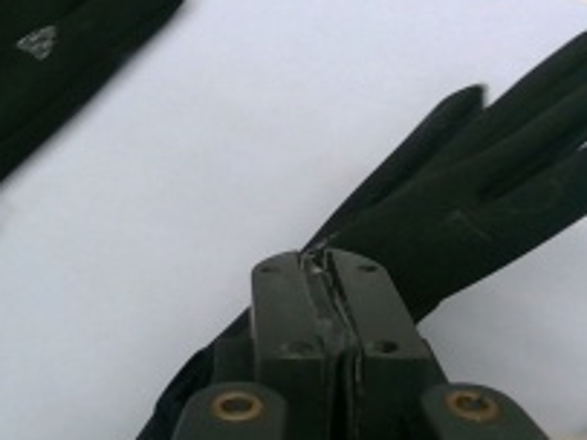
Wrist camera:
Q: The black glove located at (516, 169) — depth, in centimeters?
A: 16.5 cm
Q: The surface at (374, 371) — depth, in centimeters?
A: 7.9 cm
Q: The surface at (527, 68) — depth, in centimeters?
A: 28.7 cm
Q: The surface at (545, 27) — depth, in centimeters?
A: 30.5 cm
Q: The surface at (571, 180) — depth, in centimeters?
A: 15.1 cm
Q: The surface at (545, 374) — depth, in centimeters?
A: 20.2 cm
